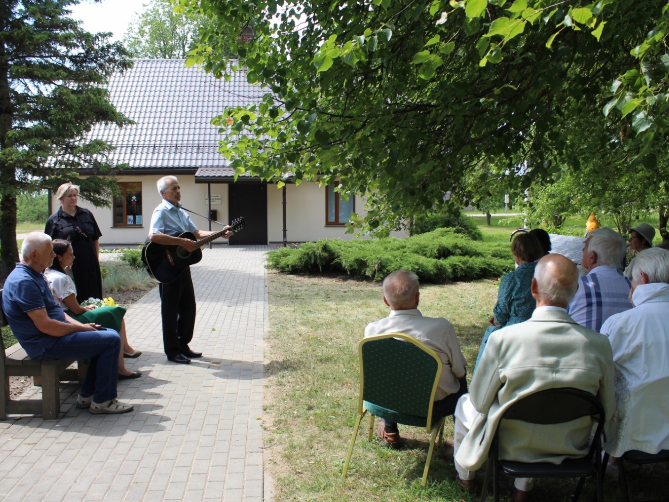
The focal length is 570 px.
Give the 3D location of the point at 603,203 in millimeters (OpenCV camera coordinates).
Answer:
(3978, -709, 8469)

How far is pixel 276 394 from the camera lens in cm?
530

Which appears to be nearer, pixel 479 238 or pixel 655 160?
pixel 655 160

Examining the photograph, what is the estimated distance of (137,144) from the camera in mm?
22680

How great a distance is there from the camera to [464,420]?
131 inches

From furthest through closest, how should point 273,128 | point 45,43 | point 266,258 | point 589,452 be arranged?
point 266,258
point 45,43
point 273,128
point 589,452

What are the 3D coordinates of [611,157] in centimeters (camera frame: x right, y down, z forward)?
(339, -115, 702)

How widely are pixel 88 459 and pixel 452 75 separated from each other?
4548mm

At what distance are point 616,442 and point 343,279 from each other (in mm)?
10168

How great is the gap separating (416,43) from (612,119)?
113 inches

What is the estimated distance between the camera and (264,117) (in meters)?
5.07

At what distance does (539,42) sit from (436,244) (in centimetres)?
979

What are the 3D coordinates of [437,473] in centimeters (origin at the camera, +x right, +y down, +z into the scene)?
(68, 146, 374)

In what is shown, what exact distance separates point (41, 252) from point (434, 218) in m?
18.5

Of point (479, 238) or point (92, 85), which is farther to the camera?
point (479, 238)

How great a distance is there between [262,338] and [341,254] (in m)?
6.21

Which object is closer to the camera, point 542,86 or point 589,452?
point 589,452

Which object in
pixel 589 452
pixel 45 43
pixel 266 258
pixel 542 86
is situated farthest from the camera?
pixel 266 258

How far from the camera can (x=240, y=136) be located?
5957 mm

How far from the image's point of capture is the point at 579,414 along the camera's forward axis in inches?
113

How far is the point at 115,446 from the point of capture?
13.5 ft

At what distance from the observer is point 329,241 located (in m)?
14.3

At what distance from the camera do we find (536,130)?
15.2 feet
